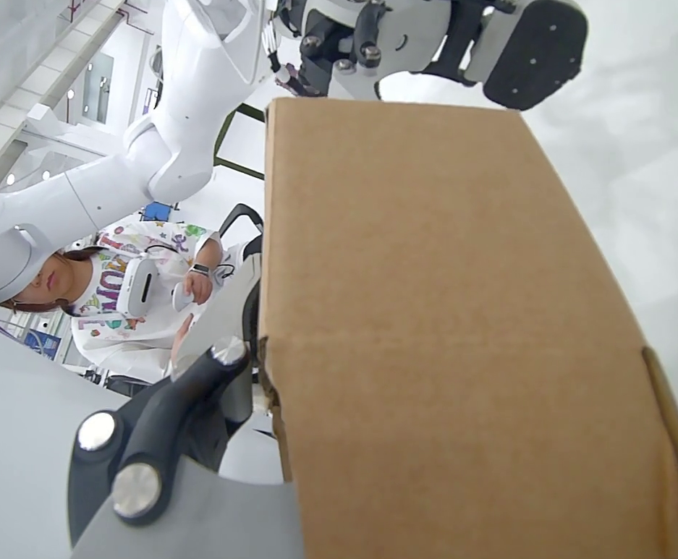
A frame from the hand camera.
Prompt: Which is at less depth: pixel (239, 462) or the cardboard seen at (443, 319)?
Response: The cardboard seen at (443, 319), by the look of it.

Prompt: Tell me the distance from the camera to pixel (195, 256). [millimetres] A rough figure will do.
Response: Its depth is about 876 millimeters.

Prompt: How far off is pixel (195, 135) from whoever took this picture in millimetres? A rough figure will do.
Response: About 374 millimeters from the camera.

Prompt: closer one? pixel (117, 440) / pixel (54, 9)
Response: The nearer one is pixel (117, 440).

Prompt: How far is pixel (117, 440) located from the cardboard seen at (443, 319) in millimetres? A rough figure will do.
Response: They're about 69 millimeters apart.

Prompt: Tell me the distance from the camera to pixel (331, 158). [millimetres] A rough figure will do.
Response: Depth: 94 millimeters.

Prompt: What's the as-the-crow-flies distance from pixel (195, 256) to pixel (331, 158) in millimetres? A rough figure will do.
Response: Approximately 872 millimeters.

